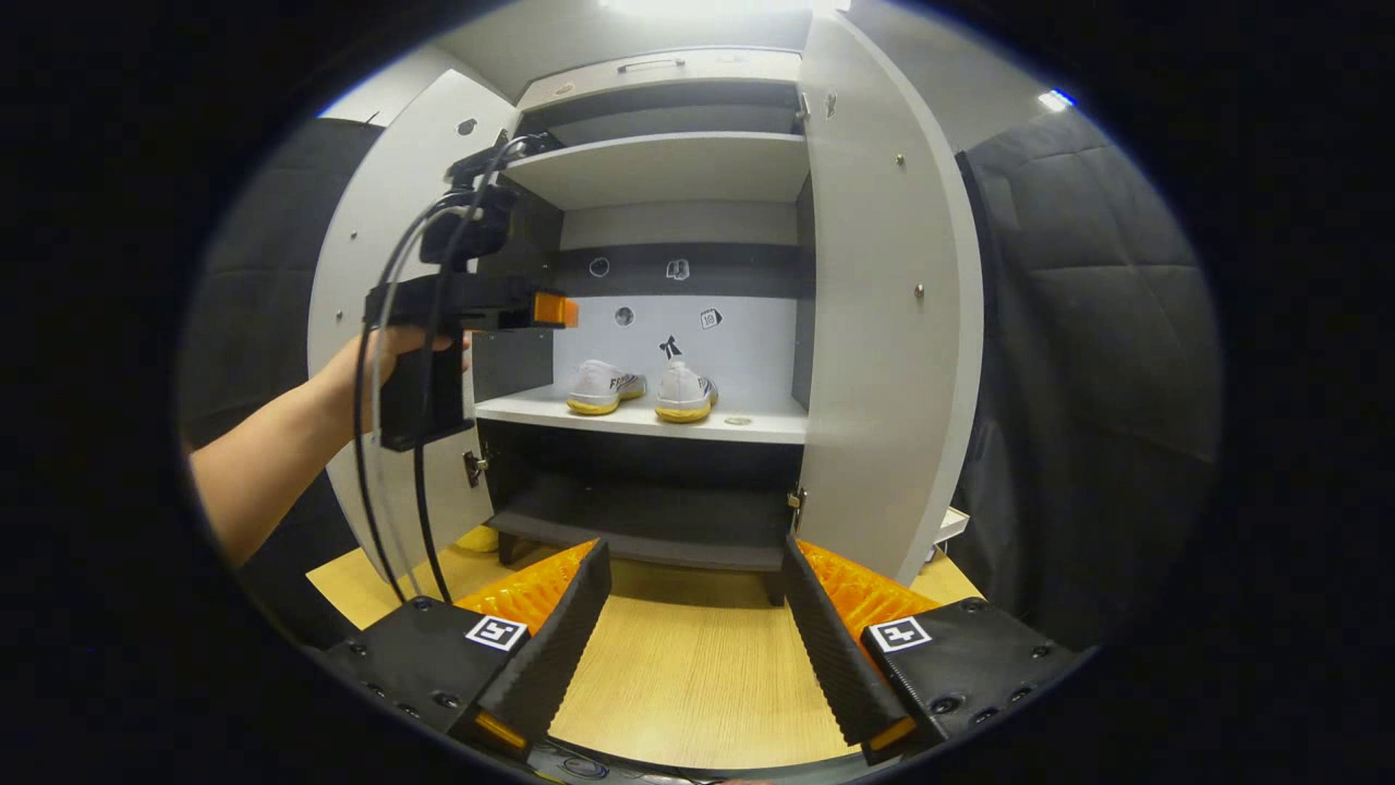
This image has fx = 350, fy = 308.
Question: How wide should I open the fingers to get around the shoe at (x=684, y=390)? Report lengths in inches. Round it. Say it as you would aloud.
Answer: three inches

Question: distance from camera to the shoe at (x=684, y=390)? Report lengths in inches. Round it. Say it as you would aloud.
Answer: sixteen inches

